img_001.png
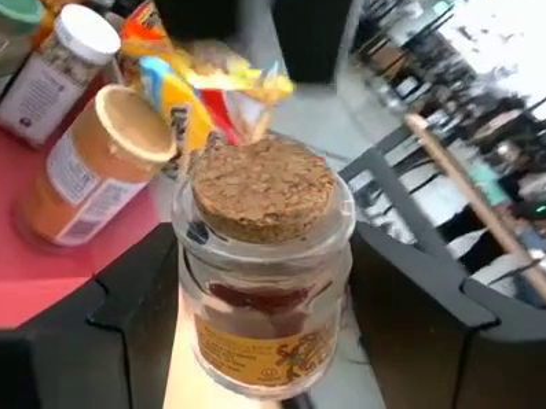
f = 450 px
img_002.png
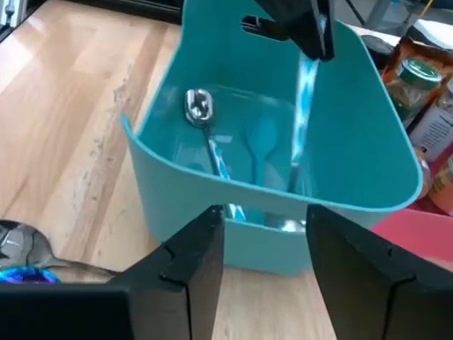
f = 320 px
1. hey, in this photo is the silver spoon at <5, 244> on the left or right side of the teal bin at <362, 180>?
Left.
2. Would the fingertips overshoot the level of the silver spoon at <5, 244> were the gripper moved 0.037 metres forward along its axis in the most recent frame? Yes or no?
No.
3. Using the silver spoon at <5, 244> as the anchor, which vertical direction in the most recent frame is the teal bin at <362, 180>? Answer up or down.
Up.
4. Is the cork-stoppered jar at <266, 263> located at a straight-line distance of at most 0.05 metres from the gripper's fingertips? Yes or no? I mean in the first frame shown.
Yes.
